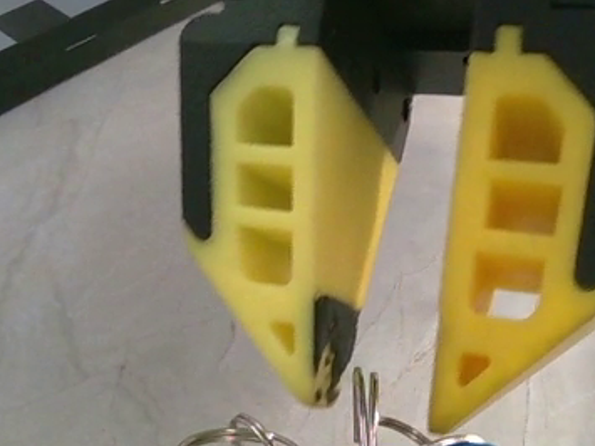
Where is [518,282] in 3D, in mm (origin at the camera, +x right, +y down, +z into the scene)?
(35, 10, 102)

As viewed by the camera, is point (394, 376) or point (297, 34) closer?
point (297, 34)

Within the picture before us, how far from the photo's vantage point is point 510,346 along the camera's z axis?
0.323ft

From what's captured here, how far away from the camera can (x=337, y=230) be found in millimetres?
118

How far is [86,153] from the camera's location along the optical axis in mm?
425

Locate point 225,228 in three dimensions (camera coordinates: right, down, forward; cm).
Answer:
(-1.2, 0.1, 11.5)

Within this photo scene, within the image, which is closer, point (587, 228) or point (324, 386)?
point (587, 228)

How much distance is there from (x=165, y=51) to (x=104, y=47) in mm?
42

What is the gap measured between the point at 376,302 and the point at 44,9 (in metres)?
0.316

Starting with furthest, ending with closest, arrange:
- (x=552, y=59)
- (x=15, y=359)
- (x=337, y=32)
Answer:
(x=15, y=359), (x=337, y=32), (x=552, y=59)

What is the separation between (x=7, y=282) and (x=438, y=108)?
275mm

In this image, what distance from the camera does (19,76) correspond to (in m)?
0.453

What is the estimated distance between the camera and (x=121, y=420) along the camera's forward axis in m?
0.297

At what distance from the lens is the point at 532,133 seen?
9.9cm

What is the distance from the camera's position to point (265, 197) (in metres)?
0.117

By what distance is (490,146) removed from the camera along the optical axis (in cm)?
9.6

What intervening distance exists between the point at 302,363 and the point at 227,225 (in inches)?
1.06

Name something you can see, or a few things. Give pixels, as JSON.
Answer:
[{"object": "keyring", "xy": [367, 414]}]
